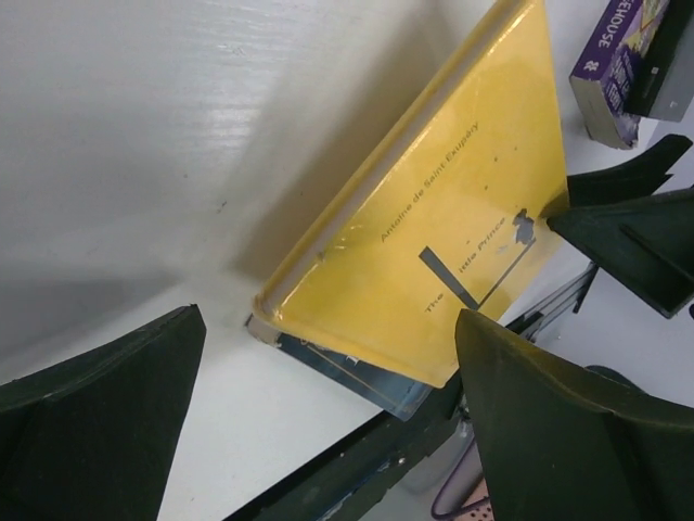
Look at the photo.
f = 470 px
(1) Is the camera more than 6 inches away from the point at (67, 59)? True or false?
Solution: false
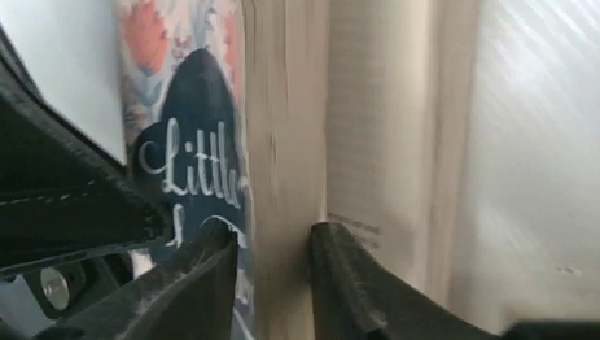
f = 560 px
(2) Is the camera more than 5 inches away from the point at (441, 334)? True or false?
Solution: false
